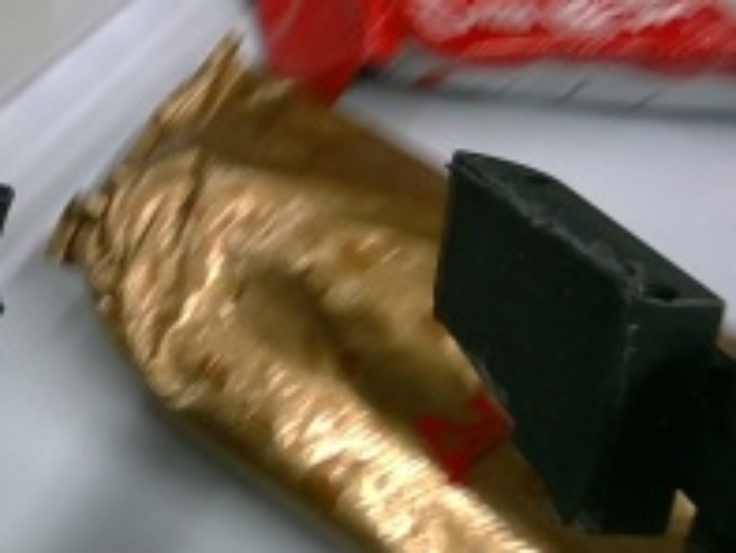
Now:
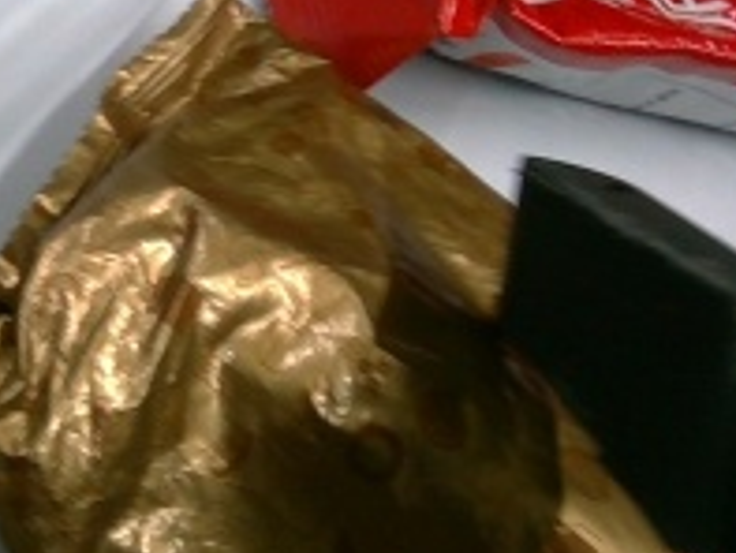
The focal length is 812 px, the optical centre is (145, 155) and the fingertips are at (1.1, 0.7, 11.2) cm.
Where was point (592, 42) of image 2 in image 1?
[491, 54]
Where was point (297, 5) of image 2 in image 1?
[286, 55]
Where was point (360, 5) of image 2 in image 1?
[323, 50]
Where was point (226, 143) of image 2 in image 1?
[228, 132]
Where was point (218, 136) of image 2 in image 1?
[224, 130]
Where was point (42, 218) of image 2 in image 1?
[120, 175]
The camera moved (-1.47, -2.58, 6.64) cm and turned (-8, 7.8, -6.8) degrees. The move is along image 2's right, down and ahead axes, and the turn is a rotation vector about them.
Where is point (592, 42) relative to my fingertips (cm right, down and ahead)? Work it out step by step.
Same point in image 1: (491, 54)
Lens distortion: small
With the camera's turn undone = (491, 54) rotated by (8, -7.8, 6.8) degrees = (389, -21)
Shift in x = 389 - 592 = -203 px
Pixels from centre = 389 - 145 = 244 px
Depth = (focal length · move right - pixels from centre · move ahead) / shift = (812 · (-1.47) - 244 · 6.64) / (-203) = (-1193.64 - 1620.16) / (-203) = -2813.8 / (-203) = 13.9 cm
Right of the camera = (x - centre x) · depth / focal length = (592 - 145) · 13.9 / 812 = 7.7 cm
Down from the camera = (y - centre y) · depth / focal length = (42 - 155) · 13.9 / 812 = -1.9 cm
Offset = (right, down, depth) - fingertips = (7.7, -1.9, 13.9) - (1.1, 0.7, 11.2) = (6.6, -2.6, 2.7) cm
Would the fingertips close on that exact spot? no
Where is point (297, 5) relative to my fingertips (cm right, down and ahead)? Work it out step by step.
Same point in image 1: (286, 55)
Lens distortion: small
With the camera's turn undone = (286, 55) rotated by (8, -7.8, 6.8) degrees = (194, -49)
Shift in x = 194 - 297 = -103 px
Pixels from centre = 194 - 145 = 49 px
Depth = (focal length · move right - pixels from centre · move ahead) / shift = (812 · (-1.47) - 49 · 6.64) / (-103) = (-1193.64 - 325.36) / (-103) = -1519 / (-103) = 14.7 cm
Right of the camera = (x - centre x) · depth / focal length = (297 - 145) · 14.7 / 812 = 2.8 cm
Down from the camera = (y - centre y) · depth / focal length = (5 - 155) · 14.7 / 812 = -2.7 cm
Offset = (right, down, depth) - fingertips = (2.8, -2.7, 14.7) - (1.1, 0.7, 11.2) = (1.7, -3.4, 3.5) cm
Would the fingertips close on that exact spot? no
